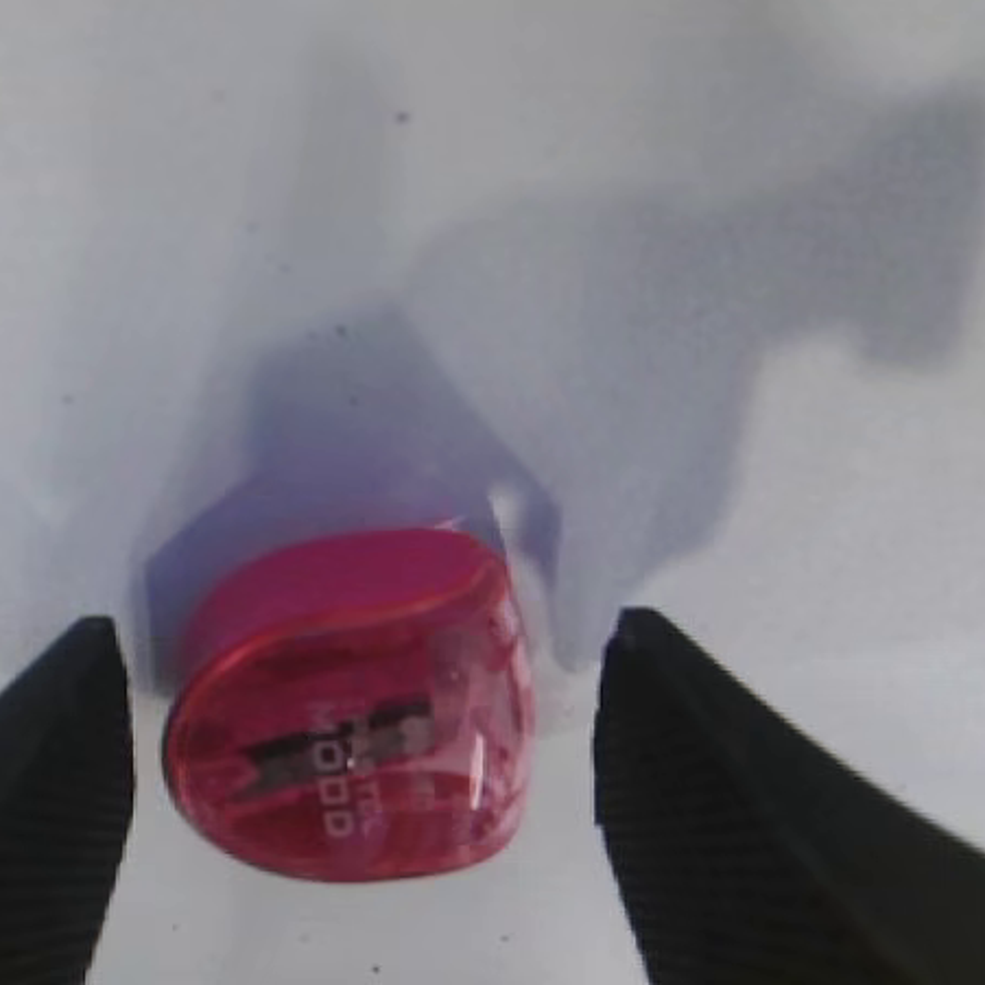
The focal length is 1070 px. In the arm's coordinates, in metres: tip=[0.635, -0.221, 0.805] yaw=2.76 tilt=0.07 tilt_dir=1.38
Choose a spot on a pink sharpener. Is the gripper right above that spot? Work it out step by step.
Pink sharpener: pixel (346, 732)
Going straight down, the gripper lands at: (358, 644)
Gap right in the image ~ -0.002 m
Gap up in the image ~ -0.005 m
Image right, in the arm's axes = (cos(yaw), sin(yaw)) = (cos(2.76), sin(2.76)) = (-0.928, 0.372)
Image up, in the arm's axes = (-sin(yaw), cos(yaw)) = (-0.372, -0.928)
Move = gap right * image right + gap up * image up = -0.002 * (-0.928, 0.372) + (-0.005) * (-0.372, -0.928) = (0.004, 0.004) m
Target = tip + move = (0.635, -0.221) + (0.004, 0.004) = (0.639, -0.217) m
Length of the move = sqrt(0.004**2 + 0.004**2) = 0.006 m
Lined up (within 0.02 m)? 0.006 < 0.02, so yes
